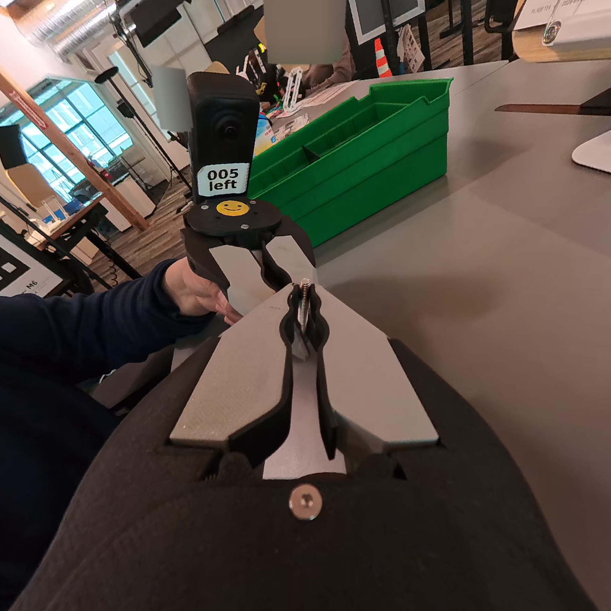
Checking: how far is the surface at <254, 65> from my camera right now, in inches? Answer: about 97.9 in
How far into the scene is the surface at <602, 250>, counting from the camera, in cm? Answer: about 20.7 cm
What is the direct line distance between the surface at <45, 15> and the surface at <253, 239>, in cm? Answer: about 660.9 cm
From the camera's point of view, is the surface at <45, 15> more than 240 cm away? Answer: yep
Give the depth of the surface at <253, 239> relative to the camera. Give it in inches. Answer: about 8.4 in
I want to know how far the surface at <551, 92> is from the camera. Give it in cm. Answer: about 39.8 cm
